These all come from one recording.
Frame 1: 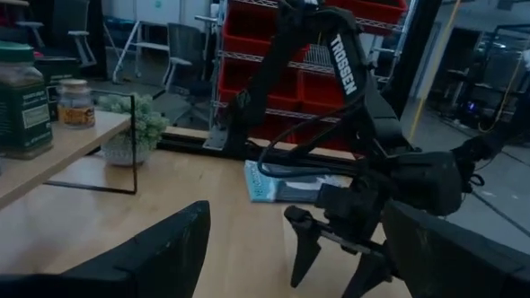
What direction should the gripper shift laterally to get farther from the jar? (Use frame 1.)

right

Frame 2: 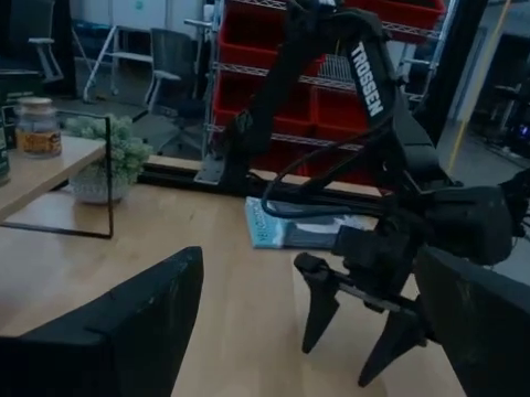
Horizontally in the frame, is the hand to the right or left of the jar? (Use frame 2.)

right

